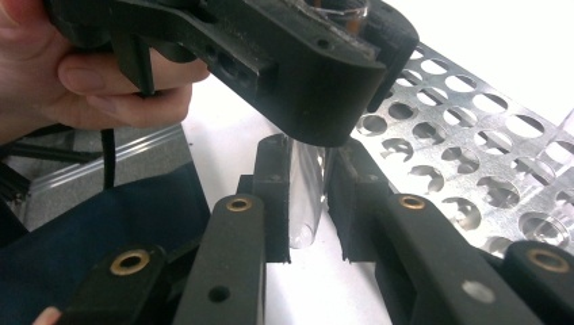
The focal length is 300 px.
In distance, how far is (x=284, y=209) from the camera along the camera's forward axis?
7.9 centimetres

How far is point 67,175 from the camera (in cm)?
120.6

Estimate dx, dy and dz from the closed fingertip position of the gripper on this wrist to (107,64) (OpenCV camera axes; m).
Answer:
(-0.082, -0.047, 0.007)

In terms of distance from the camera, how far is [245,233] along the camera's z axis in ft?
0.204

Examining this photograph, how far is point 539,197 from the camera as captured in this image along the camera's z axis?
0.137 meters

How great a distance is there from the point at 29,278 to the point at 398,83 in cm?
34.8

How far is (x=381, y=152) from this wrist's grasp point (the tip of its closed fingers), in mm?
71

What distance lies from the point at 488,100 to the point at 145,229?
31.0cm

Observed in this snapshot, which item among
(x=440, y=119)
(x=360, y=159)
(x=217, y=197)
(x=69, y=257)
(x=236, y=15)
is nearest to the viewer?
(x=236, y=15)

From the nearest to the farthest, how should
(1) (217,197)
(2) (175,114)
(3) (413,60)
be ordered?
(2) (175,114), (3) (413,60), (1) (217,197)

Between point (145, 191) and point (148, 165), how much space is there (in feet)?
3.074

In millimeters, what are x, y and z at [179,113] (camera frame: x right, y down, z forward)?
(-56, -26, 153)

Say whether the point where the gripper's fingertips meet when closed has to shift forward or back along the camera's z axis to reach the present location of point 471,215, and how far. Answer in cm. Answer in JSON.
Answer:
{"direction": "forward", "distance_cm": 2.4}

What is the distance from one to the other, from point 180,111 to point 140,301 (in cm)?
11.9

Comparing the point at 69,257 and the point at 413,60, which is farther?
the point at 69,257

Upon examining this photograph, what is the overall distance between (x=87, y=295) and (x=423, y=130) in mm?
171

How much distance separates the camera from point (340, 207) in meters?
0.087

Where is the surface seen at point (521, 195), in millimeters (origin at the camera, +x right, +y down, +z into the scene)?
(112, 16, 139)

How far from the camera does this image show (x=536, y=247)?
2.40 inches

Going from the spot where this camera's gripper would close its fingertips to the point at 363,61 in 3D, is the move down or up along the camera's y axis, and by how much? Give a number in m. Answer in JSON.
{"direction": "up", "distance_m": 0.026}

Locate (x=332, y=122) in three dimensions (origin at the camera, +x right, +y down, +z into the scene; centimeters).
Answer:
(1.0, -0.9, 6.5)

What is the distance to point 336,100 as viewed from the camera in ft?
0.197

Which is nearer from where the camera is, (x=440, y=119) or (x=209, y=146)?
(x=440, y=119)

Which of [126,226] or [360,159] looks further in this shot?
[126,226]

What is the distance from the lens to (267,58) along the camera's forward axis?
0.062m

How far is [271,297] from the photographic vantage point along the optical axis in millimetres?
195

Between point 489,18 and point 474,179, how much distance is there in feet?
1.076
